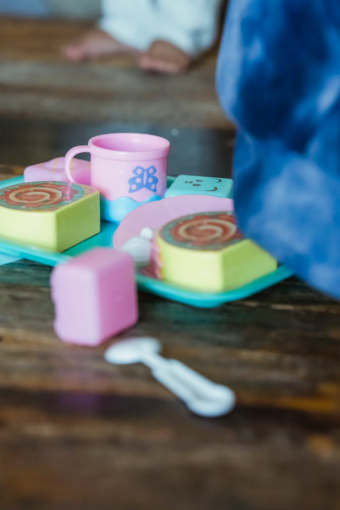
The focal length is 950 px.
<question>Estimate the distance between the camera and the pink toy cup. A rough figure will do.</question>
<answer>69 cm</answer>
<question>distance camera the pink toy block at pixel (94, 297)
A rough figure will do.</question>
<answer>52 cm</answer>
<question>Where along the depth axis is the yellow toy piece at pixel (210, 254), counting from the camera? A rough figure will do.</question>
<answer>57 cm</answer>
